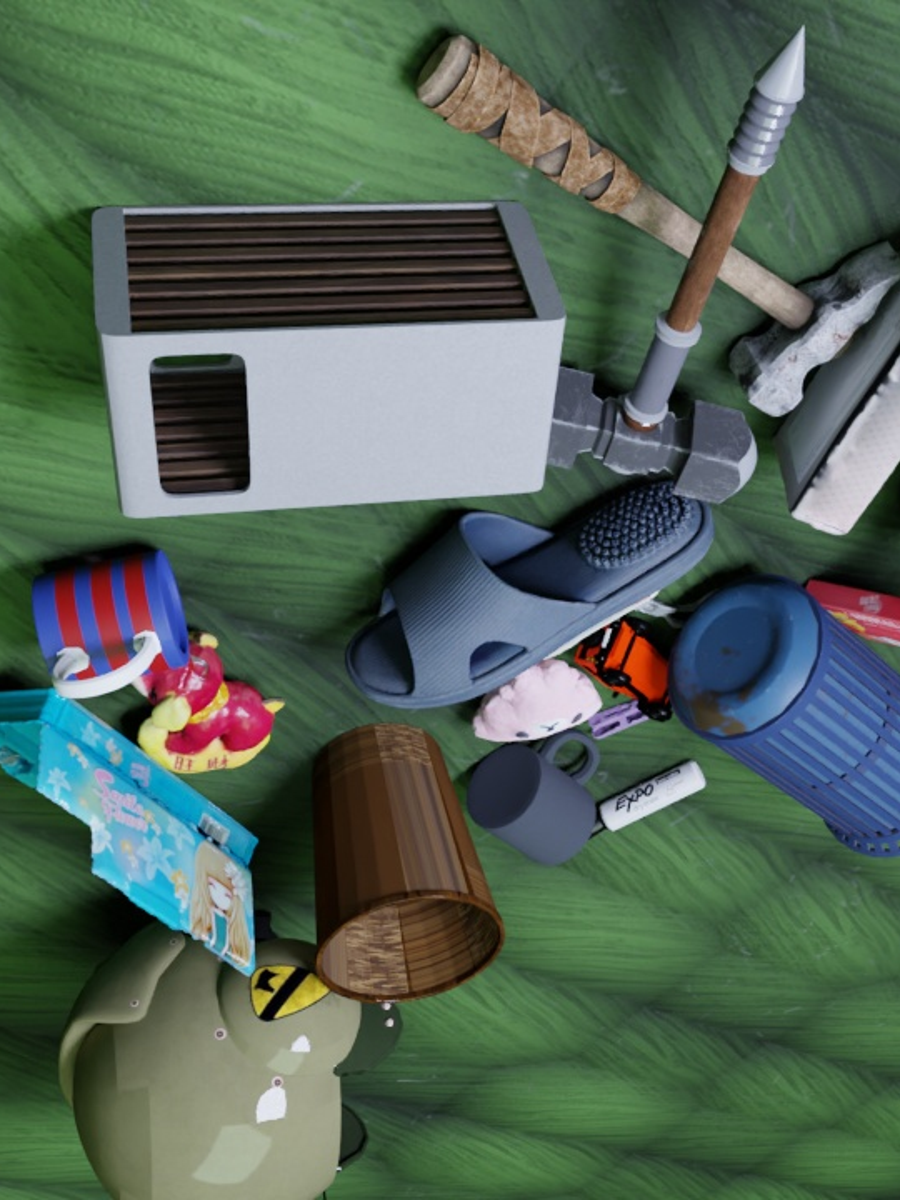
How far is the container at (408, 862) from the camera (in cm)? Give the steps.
Edges: (407, 724), (407, 1001)
Real span across the view: about 20.2 cm
Span in pixels = 1001 - 724 = 277 px
Focal length: about 1530 px
Distance = focal length * real span / span in pixels = 1530 * 20.2 / 277 = 111.6 cm
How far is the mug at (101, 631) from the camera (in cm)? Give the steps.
Edges: (37, 637), (183, 606)
Real span across the view: about 9.1 cm
Span in pixels = sqrt((183 - 37)^2 + (637 - 606)^2) = 149 px
Distance = focal length * real span / span in pixels = 1530 * 9.1 / 149 = 93.4 cm
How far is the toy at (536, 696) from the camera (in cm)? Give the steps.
Edges: (475, 736), (590, 678)
Real span across the view: about 9.3 cm
Span in pixels = sqrt((590 - 475)^2 + (736 - 678)^2) = 129 px
Distance = focal length * real span / span in pixels = 1530 * 9.3 / 129 = 110.3 cm
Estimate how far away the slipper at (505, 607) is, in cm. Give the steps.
Edges: (361, 694), (696, 500)
Real span across the view: about 25.1 cm
Span in pixels = sqrt((696 - 361)^2 + (694 - 500)^2) = 387 px
Distance = focal length * real span / span in pixels = 1530 * 25.1 / 387 = 99.2 cm
